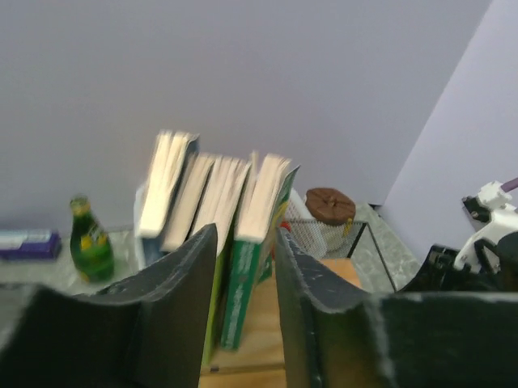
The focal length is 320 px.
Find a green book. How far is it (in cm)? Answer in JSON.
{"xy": [267, 194], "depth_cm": 29.5}
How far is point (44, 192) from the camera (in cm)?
60.4
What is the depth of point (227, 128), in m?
0.639
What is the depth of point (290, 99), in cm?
63.6
